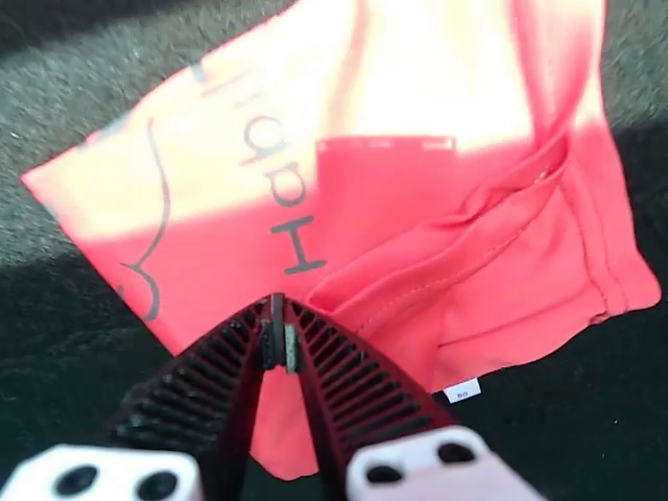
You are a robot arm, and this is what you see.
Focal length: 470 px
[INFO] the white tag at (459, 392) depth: 19.2 cm
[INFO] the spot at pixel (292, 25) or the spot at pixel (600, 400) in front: the spot at pixel (292, 25)
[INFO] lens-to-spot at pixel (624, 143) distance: 15.7 cm
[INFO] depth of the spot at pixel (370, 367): 10.3 cm
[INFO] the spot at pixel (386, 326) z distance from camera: 16.4 cm
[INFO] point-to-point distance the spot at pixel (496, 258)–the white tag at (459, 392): 6.3 cm
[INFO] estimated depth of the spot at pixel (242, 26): 14.4 cm
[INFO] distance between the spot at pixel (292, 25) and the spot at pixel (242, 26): 1.5 cm
